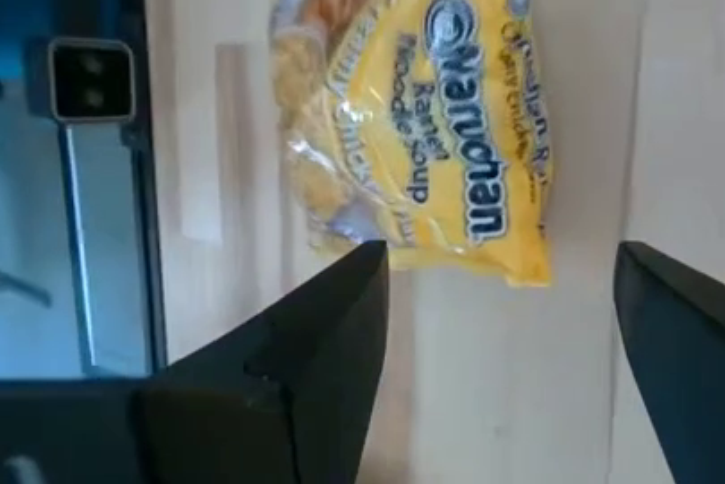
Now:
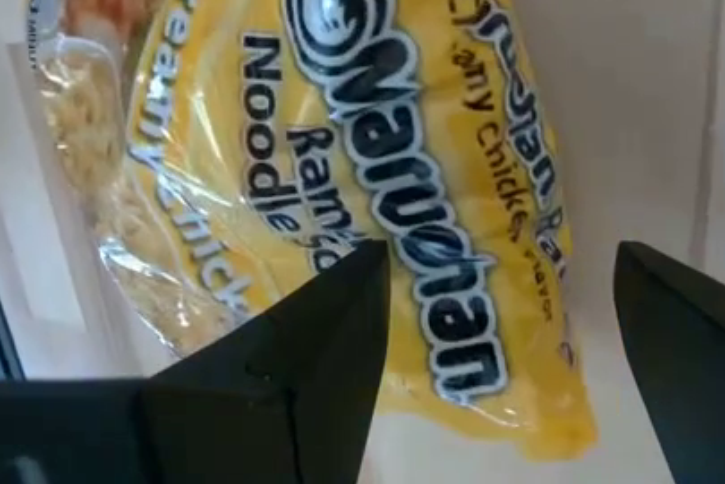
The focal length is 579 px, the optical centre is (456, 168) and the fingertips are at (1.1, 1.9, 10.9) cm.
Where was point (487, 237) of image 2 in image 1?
[505, 152]
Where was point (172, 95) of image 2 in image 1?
[357, 59]
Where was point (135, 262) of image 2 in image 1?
[308, 151]
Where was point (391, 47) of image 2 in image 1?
[471, 47]
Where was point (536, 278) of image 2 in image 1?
[529, 179]
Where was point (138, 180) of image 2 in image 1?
[326, 101]
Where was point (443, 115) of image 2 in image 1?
[491, 85]
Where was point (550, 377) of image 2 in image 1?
[529, 236]
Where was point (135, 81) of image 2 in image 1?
[338, 49]
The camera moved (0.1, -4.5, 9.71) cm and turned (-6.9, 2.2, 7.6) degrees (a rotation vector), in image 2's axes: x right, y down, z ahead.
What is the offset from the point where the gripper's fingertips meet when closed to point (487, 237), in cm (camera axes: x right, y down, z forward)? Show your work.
Same point in image 1: (505, 152)
Lens distortion: small
Without the rotation = (505, 152) rotated by (6.9, -2.2, -7.6) degrees = (476, 77)
Disparity in y = 77 − 237 = -160 px
Pixels from centre = 77 − 168 = -91 px
Depth = (focal length × move down − pixels from centre × move ahead) ÷ disparity = (579 × (-4.5) − (-91) × 9.71) ÷ (-160) = (-2605.5 − (-883.61)) ÷ (-160) = -1721.89 ÷ (-160) = 10.8 cm
Right of the camera = (x − centre x) × depth ÷ focal length = (487 − 456) × 10.8 ÷ 579 = 0.6 cm
Down from the camera = (y − centre y) × depth ÷ focal length = (237 − 168) × 10.8 ÷ 579 = 1.3 cm
From the fingertips = (right, down, depth) − fingertips = (0.6, 1.3, 10.8) − (1.1, 1.9, 10.9) = (-0.5, -0.6, -0.1) cm
Is that point where the fingertips would close? yes
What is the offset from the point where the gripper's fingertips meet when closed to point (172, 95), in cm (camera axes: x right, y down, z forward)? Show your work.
Same point in image 1: (357, 59)
Lens distortion: small
Without the rotation = (357, 59) rotated by (6.9, -2.2, -7.6) degrees = (312, 0)
Disparity in x = 312 − 172 = 140 px
Pixels from centre = 312 − 456 = -144 px
Depth = (focal length × move right − pixels from centre × move ahead) ÷ disparity = (579 × 0.1 − (-144) × 9.71) ÷ 140 = (57.9 − (-1398.24)) ÷ 140 = 1456.14 ÷ 140 = 10.4 cm
Right of the camera = (x − centre x) × depth ÷ focal length = (172 − 456) × 10.4 ÷ 579 = -5.1 cm
Down from the camera = (y − centre y) × depth ÷ focal length = (95 − 168) × 10.4 ÷ 579 = -1.3 cm
From the fingertips = (right, down, depth) − fingertips = (-5.1, -1.3, 10.4) − (1.1, 1.9, 10.9) = (-6.2, -3.2, -0.5) cm
Is that point where the fingertips would close? no
